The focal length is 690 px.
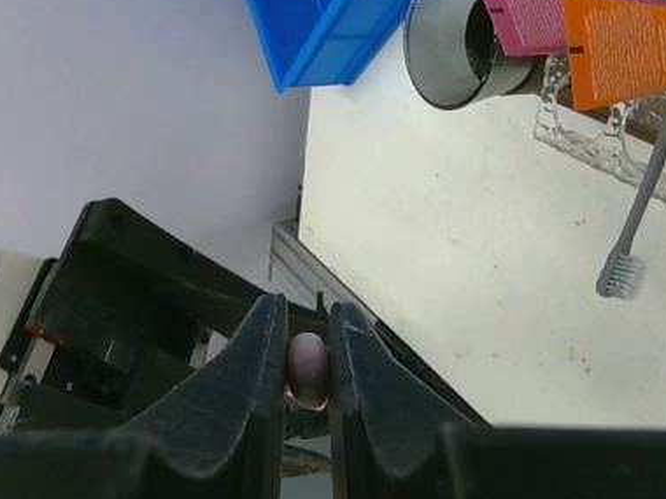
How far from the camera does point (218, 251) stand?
928mm

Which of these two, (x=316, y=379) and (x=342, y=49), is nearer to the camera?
(x=316, y=379)

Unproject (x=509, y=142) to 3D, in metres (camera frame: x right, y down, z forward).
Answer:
(0.140, -0.085, 0.547)

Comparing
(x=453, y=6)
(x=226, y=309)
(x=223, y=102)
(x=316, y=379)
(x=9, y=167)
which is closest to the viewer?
(x=316, y=379)

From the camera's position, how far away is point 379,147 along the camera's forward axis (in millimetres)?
709

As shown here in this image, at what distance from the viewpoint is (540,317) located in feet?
1.796

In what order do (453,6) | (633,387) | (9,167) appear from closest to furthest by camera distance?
(453,6)
(633,387)
(9,167)

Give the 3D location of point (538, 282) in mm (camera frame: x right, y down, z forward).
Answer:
(161, 26, 543)

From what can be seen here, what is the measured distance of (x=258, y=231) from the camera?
3.098 ft

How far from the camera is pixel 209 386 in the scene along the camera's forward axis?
9.3cm

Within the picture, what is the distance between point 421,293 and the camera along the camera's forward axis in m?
0.684

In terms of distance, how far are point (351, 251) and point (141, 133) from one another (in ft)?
0.921

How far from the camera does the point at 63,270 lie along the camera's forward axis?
271 mm

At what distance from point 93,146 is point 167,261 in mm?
537

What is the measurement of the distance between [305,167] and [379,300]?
0.206 meters

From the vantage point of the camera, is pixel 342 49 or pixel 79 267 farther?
pixel 342 49

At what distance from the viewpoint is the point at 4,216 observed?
0.764m

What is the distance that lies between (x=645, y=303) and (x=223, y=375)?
0.427 meters

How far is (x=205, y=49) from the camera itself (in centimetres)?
78.8

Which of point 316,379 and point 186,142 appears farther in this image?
point 186,142

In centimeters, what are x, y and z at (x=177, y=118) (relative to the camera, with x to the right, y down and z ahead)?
(-18.4, -15.6, 81.1)

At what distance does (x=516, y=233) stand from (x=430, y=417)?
0.494 m

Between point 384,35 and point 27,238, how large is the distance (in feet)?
1.529
